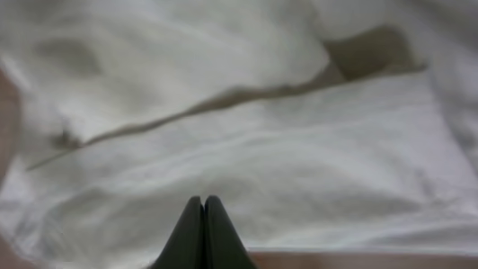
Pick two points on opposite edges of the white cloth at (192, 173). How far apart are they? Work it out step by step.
Real span ≈ 24.0 cm
Opposite edges: (7, 180), (467, 163)
Span in pixels = sqrt((467 - 7)^2 + (180 - 163)^2) = 460 px
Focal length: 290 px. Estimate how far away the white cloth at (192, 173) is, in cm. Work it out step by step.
Distance = focal length * real span / span in pixels = 290 * 24.0 / 460 = 15.1 cm
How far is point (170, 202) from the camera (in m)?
0.166
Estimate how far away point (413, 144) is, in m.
0.139
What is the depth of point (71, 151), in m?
0.148
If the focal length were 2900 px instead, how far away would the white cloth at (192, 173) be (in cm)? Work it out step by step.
Distance = focal length * real span / span in pixels = 2900 * 24.0 / 460 = 151.3 cm
